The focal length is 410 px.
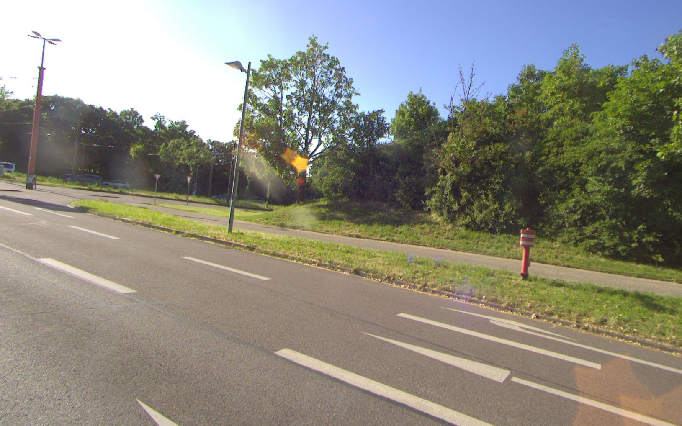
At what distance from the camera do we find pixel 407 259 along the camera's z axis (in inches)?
480

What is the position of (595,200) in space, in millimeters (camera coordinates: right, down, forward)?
(9482, -440, 15089)

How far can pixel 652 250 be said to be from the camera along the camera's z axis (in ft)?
46.4

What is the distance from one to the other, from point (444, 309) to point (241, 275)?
430 cm

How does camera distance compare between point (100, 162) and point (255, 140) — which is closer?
point (255, 140)

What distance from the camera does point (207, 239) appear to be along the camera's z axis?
47.7 feet

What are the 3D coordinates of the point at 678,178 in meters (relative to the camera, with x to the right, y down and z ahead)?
(11.84, -1.17, 14.19)

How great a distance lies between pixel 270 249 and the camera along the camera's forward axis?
13.1m

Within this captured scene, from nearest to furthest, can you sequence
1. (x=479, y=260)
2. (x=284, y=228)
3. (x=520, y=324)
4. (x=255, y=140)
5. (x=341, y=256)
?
1. (x=520, y=324)
2. (x=341, y=256)
3. (x=479, y=260)
4. (x=284, y=228)
5. (x=255, y=140)

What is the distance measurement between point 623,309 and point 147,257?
1038cm

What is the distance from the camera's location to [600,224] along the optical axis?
49.3ft

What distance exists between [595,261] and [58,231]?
57.6ft

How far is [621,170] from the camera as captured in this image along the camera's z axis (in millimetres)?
15401

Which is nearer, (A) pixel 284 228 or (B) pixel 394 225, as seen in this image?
(B) pixel 394 225

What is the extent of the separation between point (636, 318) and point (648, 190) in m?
9.30

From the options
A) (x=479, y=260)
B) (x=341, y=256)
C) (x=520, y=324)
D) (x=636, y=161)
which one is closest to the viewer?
(x=520, y=324)

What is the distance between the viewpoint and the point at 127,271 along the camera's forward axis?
7.73 m

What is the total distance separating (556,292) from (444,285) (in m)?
2.52

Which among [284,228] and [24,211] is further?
[284,228]

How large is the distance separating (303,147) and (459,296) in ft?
76.2

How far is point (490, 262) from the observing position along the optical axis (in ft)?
45.2

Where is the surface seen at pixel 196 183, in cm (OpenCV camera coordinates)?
(-2717, -527, 7913)

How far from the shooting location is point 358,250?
13.6 meters
